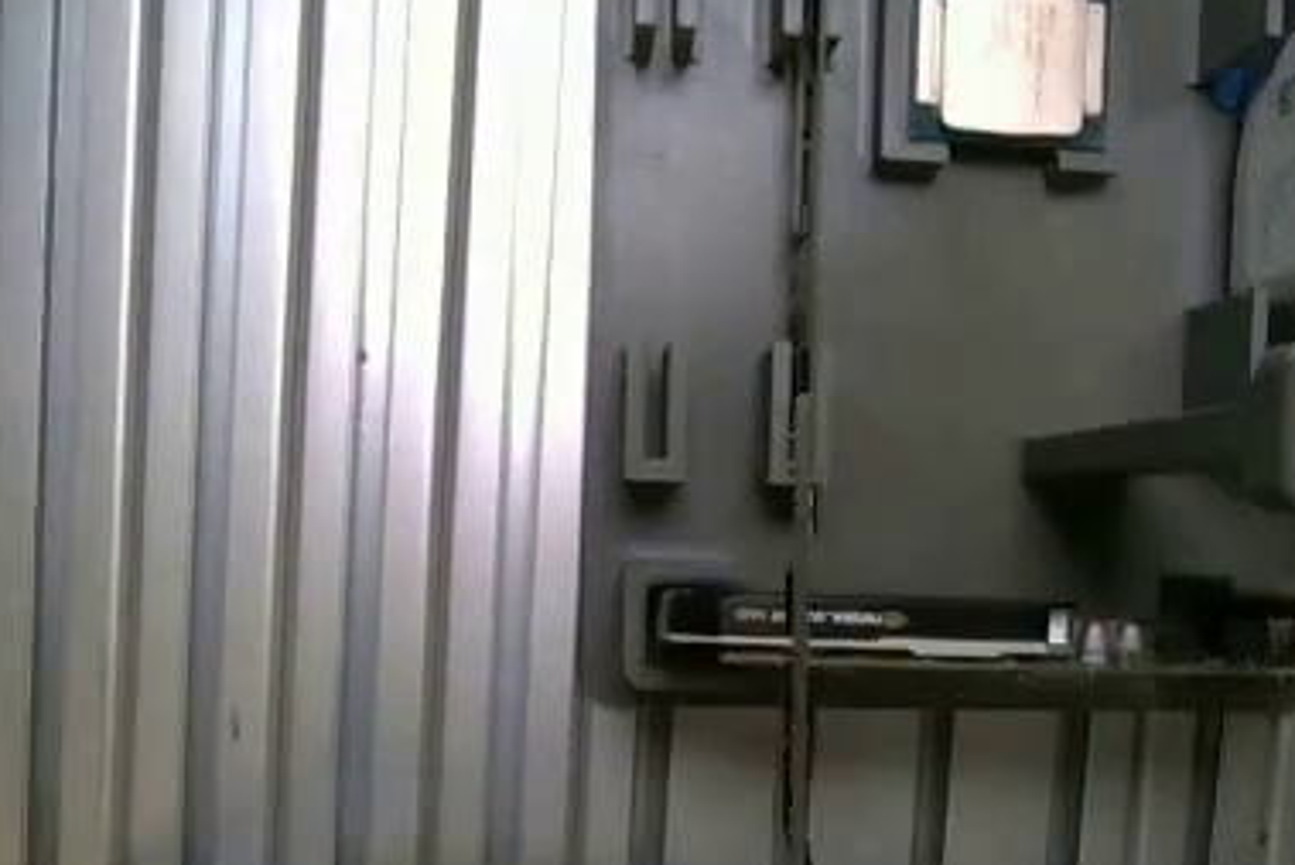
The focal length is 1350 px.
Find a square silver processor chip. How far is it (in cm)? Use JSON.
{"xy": [1013, 35], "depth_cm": 34.1}
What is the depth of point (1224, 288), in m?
0.365
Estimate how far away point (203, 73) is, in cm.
34.3
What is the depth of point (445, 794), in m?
0.364
